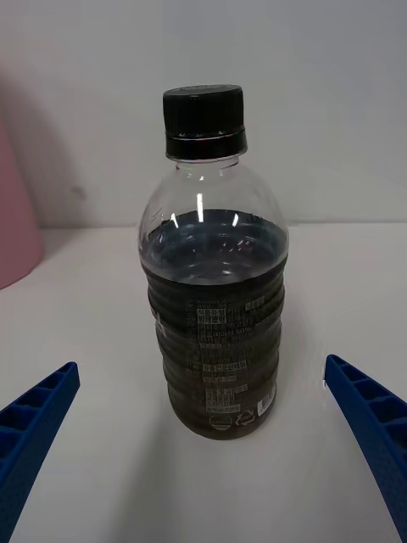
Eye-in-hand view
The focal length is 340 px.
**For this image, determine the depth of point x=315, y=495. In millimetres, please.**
170 millimetres

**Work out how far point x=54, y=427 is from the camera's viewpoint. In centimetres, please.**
11.5 centimetres

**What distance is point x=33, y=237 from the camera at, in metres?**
0.377 metres

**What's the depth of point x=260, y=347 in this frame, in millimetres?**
159 millimetres

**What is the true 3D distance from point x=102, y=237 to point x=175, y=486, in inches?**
12.6 inches

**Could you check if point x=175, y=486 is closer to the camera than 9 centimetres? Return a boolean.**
false

